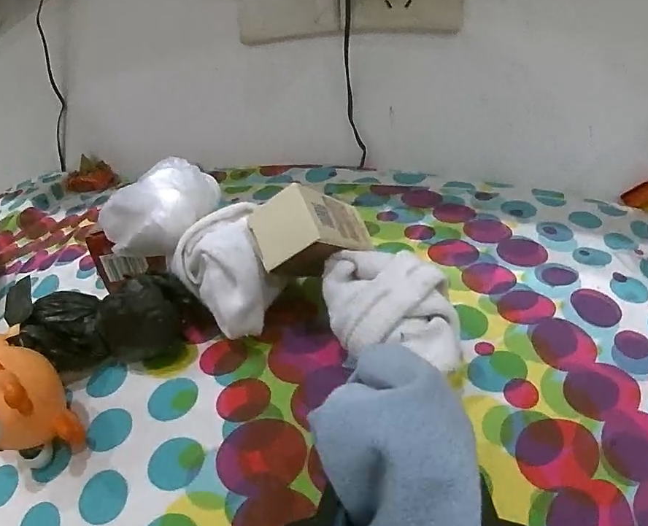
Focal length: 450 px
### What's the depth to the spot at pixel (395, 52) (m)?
Looks like 0.303 m.

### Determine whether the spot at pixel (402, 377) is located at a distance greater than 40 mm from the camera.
Yes.

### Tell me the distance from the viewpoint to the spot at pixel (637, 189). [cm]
I'd say 27.6 cm.

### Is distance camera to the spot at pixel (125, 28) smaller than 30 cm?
No.

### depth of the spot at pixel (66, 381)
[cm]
Roughly 20.4 cm.

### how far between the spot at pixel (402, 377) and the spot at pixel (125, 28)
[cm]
Estimated: 43.2 cm.

